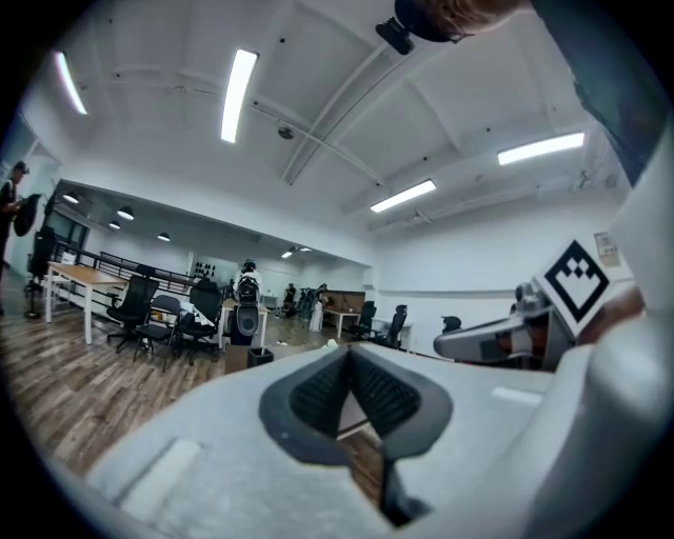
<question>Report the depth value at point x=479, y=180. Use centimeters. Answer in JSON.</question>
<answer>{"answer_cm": 219.1}</answer>
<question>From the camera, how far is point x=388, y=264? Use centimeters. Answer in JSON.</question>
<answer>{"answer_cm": 450.8}</answer>
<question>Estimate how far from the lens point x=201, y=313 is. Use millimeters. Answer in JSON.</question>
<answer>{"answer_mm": 2005}</answer>
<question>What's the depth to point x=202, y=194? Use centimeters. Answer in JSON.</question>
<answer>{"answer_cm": 227.2}</answer>
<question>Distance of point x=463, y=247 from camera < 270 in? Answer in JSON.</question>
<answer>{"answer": true}</answer>
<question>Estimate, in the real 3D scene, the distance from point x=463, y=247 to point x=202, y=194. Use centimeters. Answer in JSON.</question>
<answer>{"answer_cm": 542.3}</answer>
